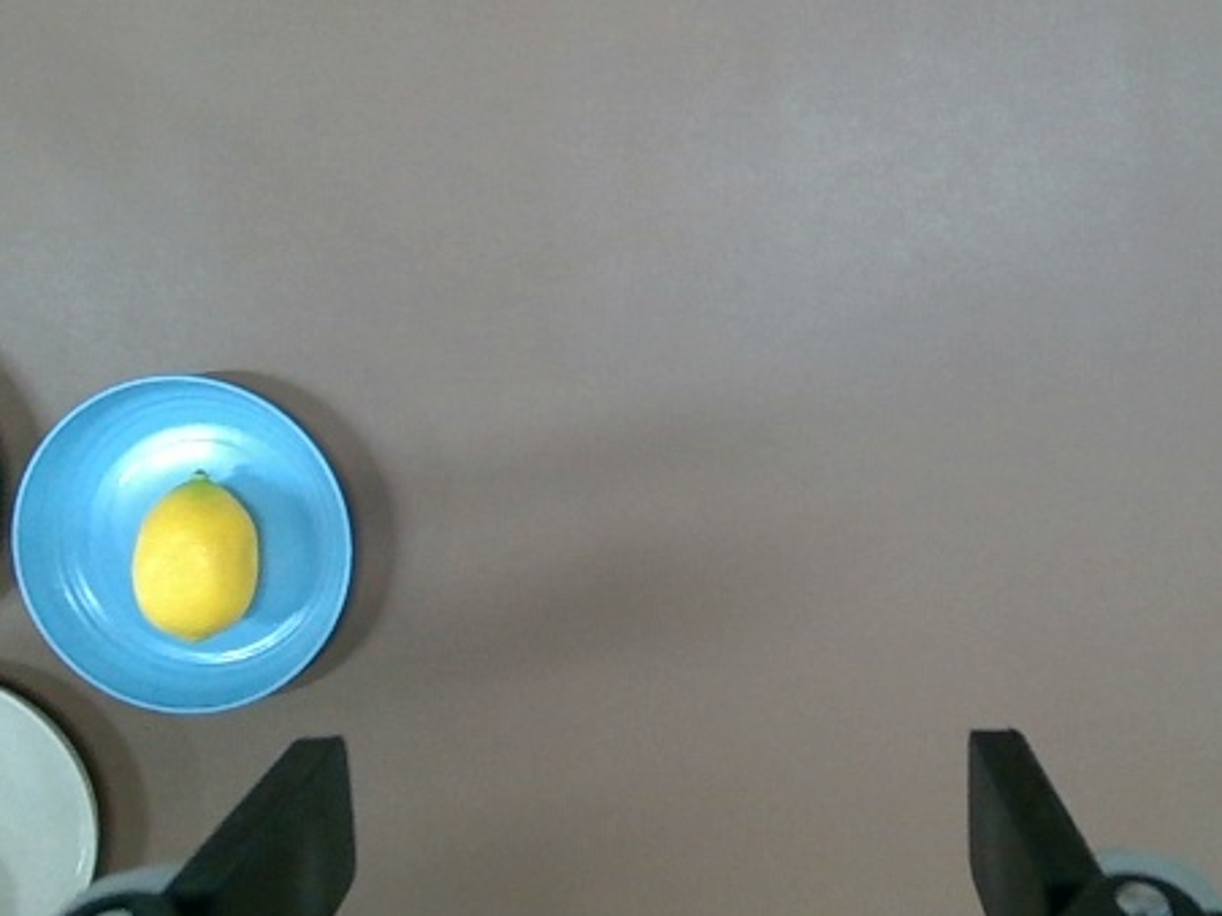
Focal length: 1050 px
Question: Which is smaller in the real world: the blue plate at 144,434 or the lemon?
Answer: the lemon

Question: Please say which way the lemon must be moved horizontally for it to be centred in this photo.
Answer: right

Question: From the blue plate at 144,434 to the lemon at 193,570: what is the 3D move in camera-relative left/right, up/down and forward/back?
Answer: 5.5 cm right, 7.0 cm down, 5.1 cm back

